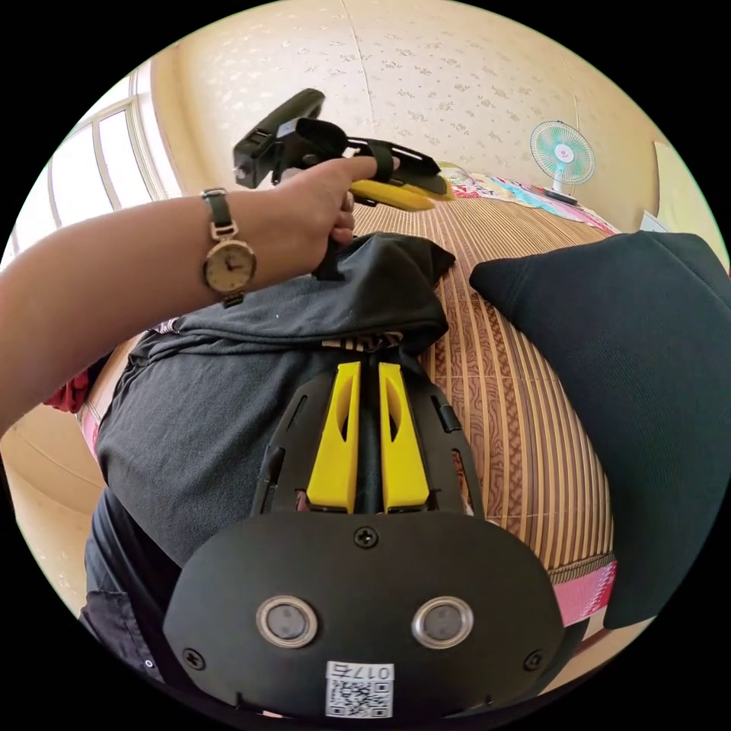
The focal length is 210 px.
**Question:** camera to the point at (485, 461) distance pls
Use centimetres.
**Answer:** 13.6 centimetres.

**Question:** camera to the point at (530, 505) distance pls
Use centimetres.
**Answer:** 10.7 centimetres.

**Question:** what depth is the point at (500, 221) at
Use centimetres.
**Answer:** 41.1 centimetres.

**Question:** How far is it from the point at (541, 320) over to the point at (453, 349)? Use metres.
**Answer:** 0.093 metres.

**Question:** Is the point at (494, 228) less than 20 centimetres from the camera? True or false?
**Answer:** False.

